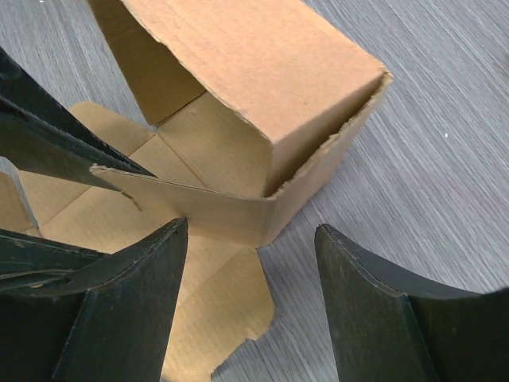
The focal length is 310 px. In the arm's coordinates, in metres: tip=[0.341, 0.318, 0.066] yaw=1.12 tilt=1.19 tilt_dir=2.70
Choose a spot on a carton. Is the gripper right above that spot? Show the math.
Carton: pixel (257, 95)
Going straight down, the gripper lands at: (252, 242)
Offset right in the picture: about 0.004 m
Offset up in the picture: about 0.032 m
Picture right, in the arm's axes = (cos(yaw), sin(yaw)) = (cos(1.12), sin(1.12)) = (0.436, 0.900)
Picture up, in the arm's axes = (-sin(yaw), cos(yaw)) = (-0.900, 0.436)
Move = offset right * picture right + offset up * picture up = 0.004 * (0.436, 0.900) + 0.032 * (-0.900, 0.436) = (-0.027, 0.018) m
New position = tip + move = (0.341, 0.318) + (-0.027, 0.018) = (0.314, 0.336) m
Distance to move = sqrt((-0.027)^2 + 0.018^2) = 0.032 m
Lined up (within 0.02 m)? 0.032 >= 0.02, so no
